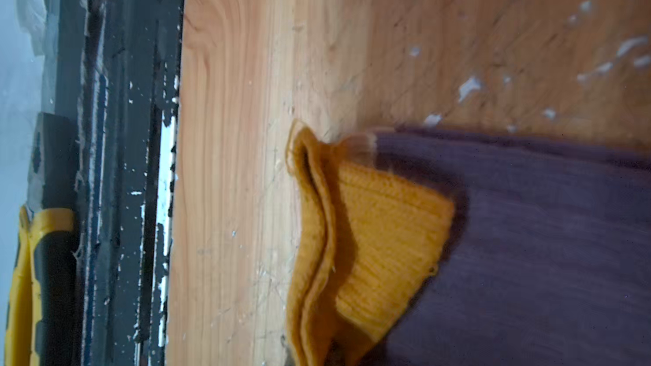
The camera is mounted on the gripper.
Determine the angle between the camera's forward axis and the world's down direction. 25°.
